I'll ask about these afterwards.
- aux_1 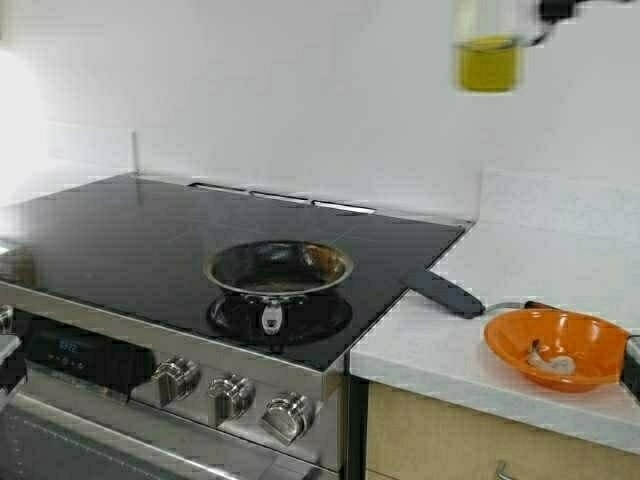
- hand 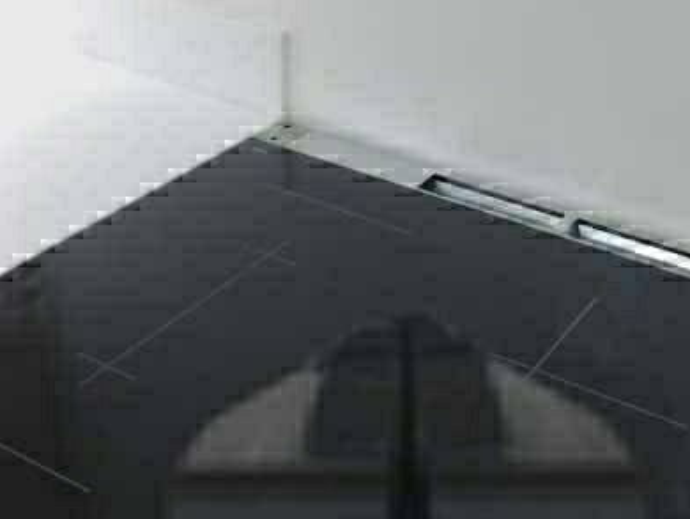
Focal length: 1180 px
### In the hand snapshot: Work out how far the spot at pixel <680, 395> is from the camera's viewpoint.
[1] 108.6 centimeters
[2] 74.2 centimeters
[2]

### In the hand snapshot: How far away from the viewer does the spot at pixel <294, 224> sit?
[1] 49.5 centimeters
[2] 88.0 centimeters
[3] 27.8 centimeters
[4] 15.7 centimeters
[2]

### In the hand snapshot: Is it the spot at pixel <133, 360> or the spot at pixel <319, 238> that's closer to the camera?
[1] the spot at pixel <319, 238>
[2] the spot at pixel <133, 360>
[2]

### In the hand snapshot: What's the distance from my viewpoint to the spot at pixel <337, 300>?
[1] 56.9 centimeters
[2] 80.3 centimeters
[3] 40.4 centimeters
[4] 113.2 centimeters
[2]

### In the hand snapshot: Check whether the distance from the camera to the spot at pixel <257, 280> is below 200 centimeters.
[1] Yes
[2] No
[1]

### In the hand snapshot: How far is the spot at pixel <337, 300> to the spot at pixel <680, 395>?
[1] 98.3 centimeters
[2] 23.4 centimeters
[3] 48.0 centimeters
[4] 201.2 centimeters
[2]

